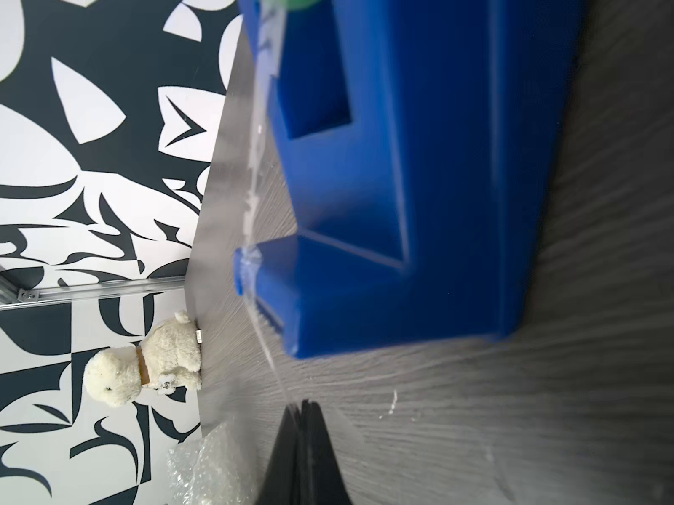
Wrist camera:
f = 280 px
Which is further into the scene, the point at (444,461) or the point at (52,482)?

point at (52,482)

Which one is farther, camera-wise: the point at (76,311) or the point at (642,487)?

point at (76,311)

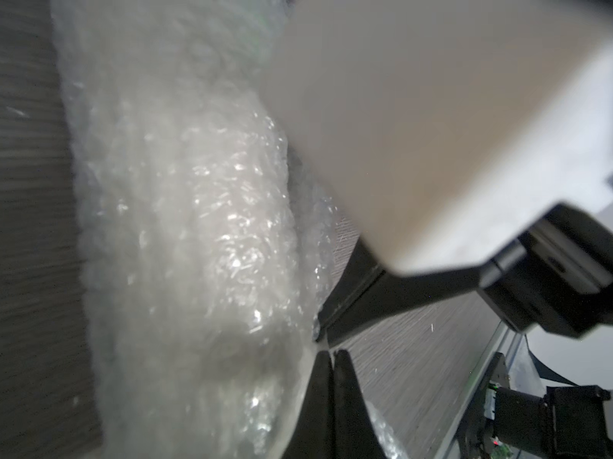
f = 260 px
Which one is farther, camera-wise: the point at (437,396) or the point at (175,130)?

point at (437,396)

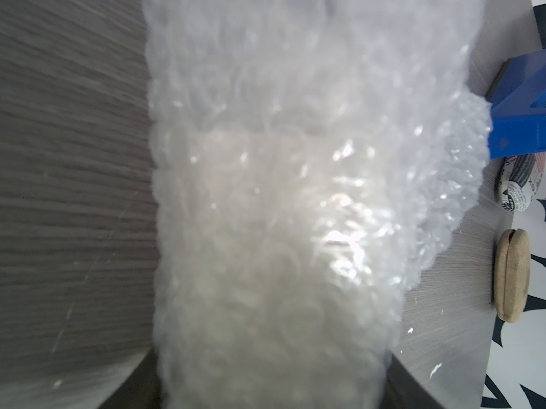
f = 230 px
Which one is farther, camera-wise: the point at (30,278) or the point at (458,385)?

point at (458,385)

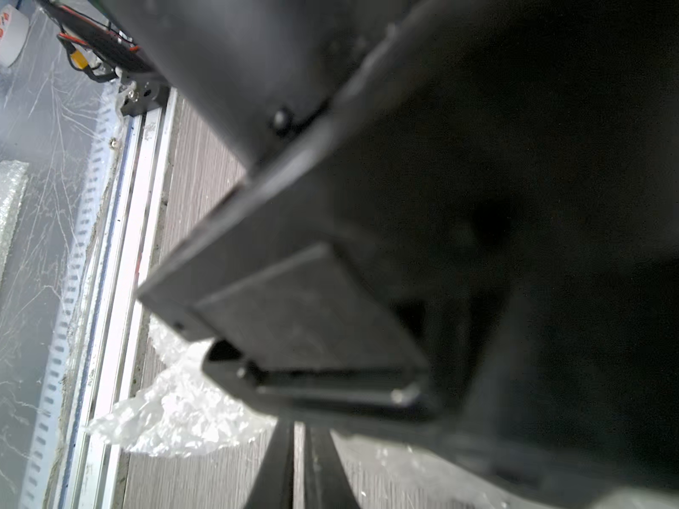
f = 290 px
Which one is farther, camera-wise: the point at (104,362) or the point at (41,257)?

point at (41,257)

